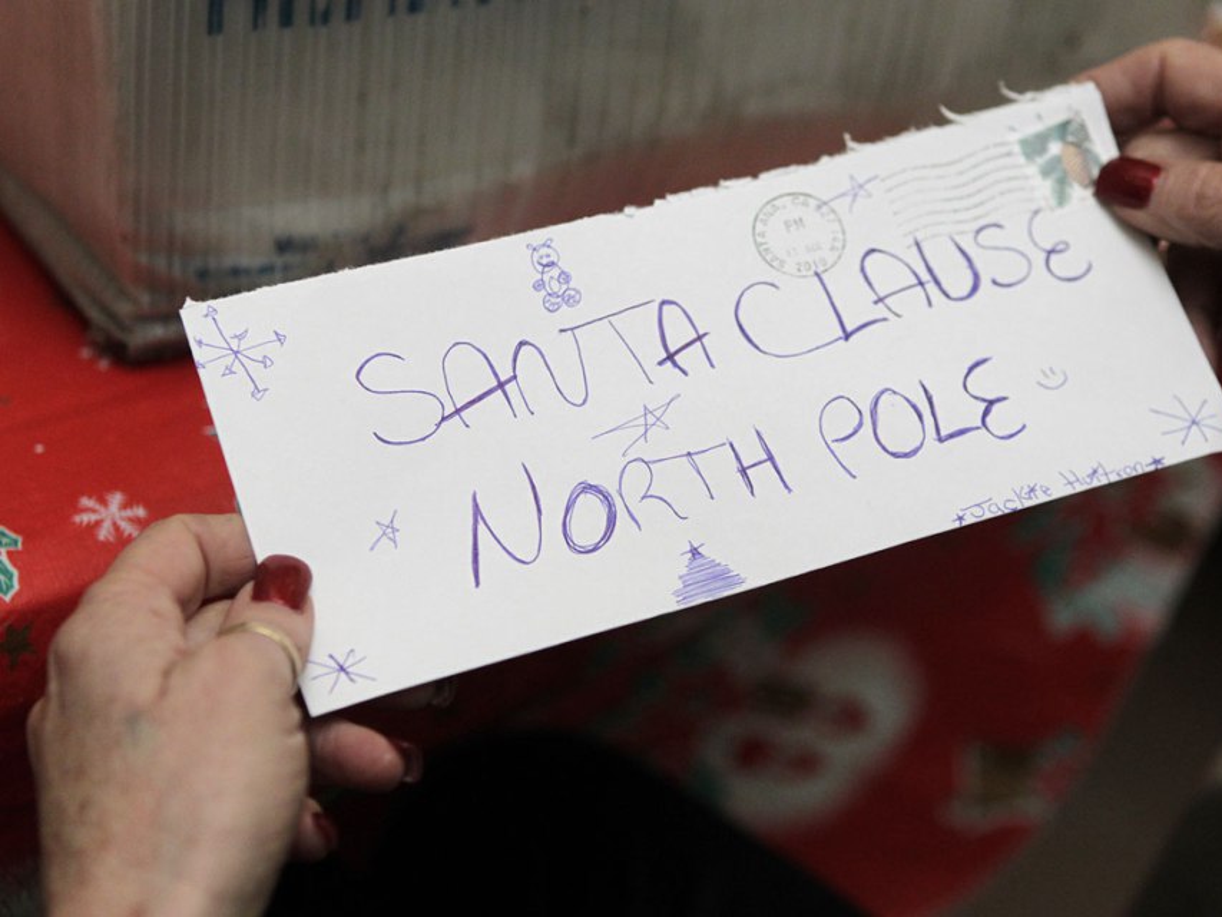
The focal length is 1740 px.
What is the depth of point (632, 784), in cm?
54.6
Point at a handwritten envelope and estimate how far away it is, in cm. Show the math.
Location: (696, 394)
Edge pixels: (242, 505), (1166, 285)
Size in pixels = √((1166 - 242)² + (505 - 285)²) = 950 px
True size ≈ 23.8 cm
Depth = focal length · true size / size in pixels = 1740 · 23.8 / 950 = 43.6 cm
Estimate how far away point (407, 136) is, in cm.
46.1
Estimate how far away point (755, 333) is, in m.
0.446
